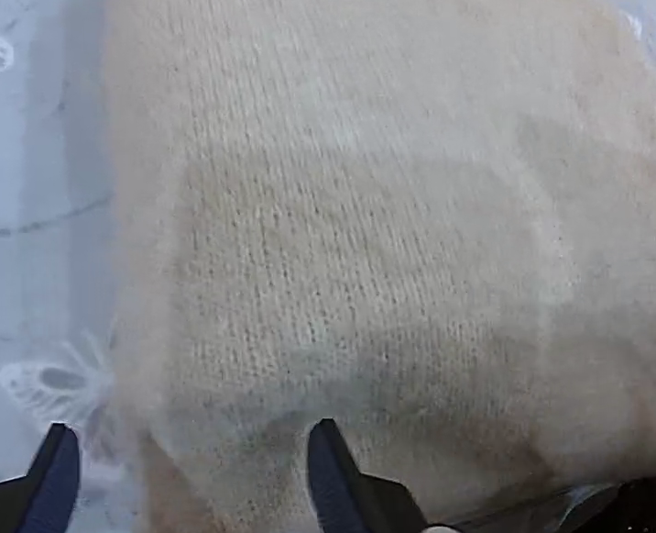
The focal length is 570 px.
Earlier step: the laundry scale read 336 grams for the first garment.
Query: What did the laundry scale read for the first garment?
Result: It read 336 grams.
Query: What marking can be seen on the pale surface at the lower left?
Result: There is a white design there that looks like a butterfly.
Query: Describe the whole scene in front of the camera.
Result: A beige, finely knitted fabric fills most of the view, with soft shadows and lighter patches across it. A pale bluish-grey surface with a white design shows along the left side. Two dark gripper fingertips reach in from the bottom edge.
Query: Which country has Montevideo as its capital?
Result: Uruguay
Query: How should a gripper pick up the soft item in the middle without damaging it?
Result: Pinch a thick fold gently and lift slowly, so the fabric isn't snagged or stretched.
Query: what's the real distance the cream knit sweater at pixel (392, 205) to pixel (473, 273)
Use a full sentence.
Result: The cream knit sweater at pixel (392, 205) and pixel (473, 273) are 1.1 inches apart.
